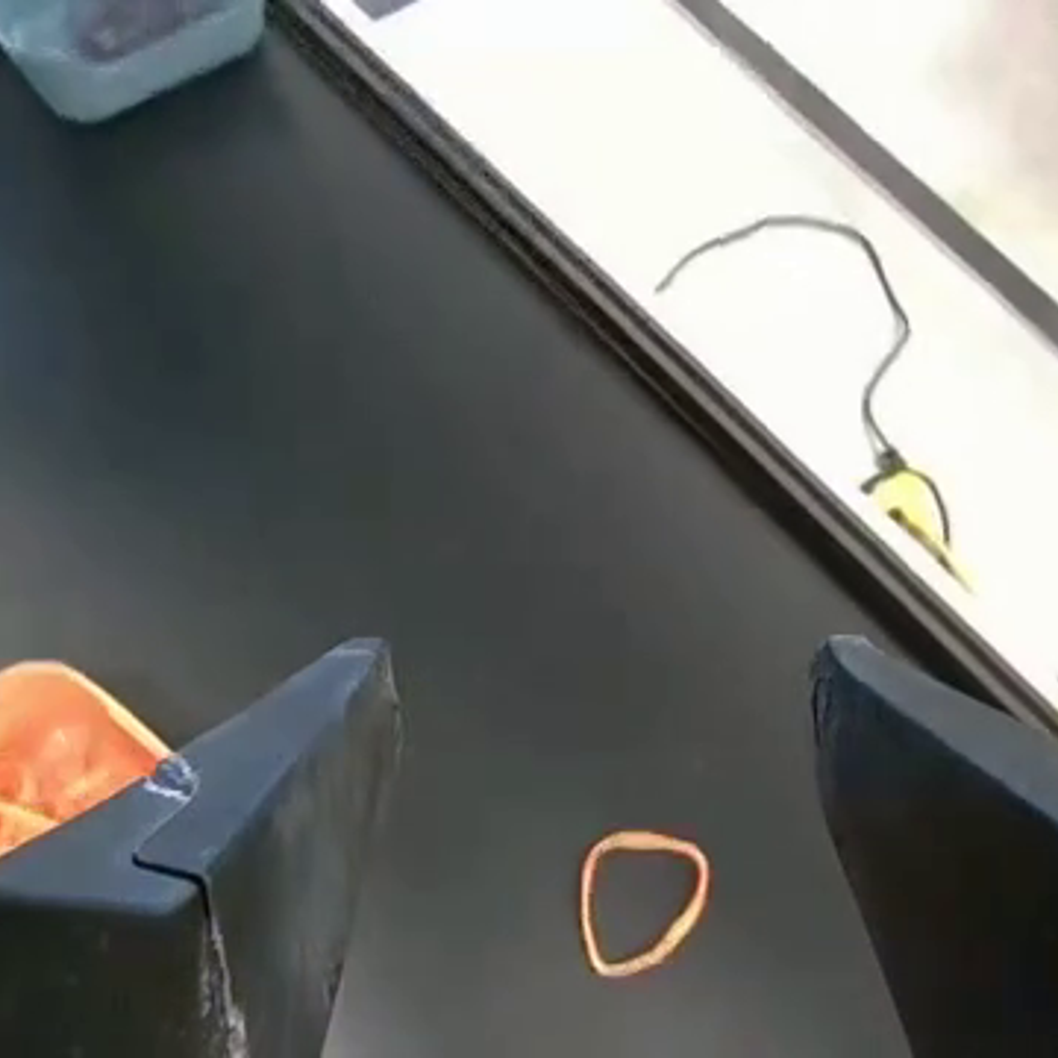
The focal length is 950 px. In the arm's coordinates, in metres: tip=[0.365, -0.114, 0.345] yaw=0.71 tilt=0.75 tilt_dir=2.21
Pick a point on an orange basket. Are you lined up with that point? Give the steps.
Orange basket: at (57, 747)
Where the gripper would land, going straight down: (501, 862)
Error right in the image ≈ -0.198 m
Error up in the image ≈ 0.043 m
Image right, in the arm's axes = (cos(yaw), sin(yaw)) = (cos(0.71), sin(0.71)) = (0.758, 0.652)
Image up, in the arm's axes = (-sin(yaw), cos(yaw)) = (-0.652, 0.758)
Move = error right · image right + error up · image up = -0.198 · (0.758, 0.652) + 0.043 · (-0.652, 0.758) = (-0.178, -0.097) m
Target = tip + move = (0.365, -0.114) + (-0.178, -0.097) = (0.187, -0.211) m
Distance to move = √((-0.178)² + (-0.097)²) = 0.203 m
Lined up (within 0.02 m)? 0.203 ≥ 0.02, so no
